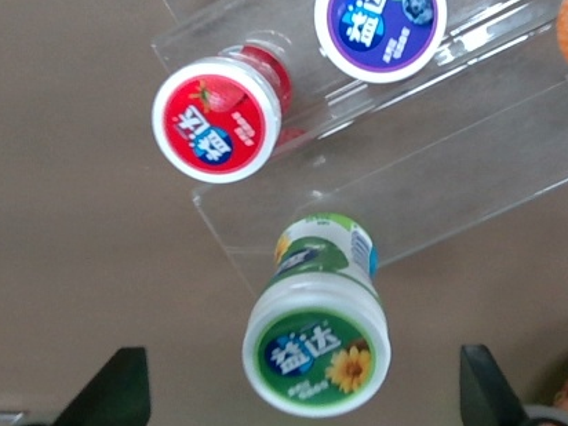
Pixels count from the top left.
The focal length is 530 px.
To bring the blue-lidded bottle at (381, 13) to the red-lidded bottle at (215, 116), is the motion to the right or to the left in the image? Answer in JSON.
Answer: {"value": "left"}
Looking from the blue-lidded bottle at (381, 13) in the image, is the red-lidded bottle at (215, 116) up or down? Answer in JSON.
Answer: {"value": "down"}
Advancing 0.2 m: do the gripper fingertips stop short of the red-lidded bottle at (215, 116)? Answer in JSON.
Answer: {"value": false}
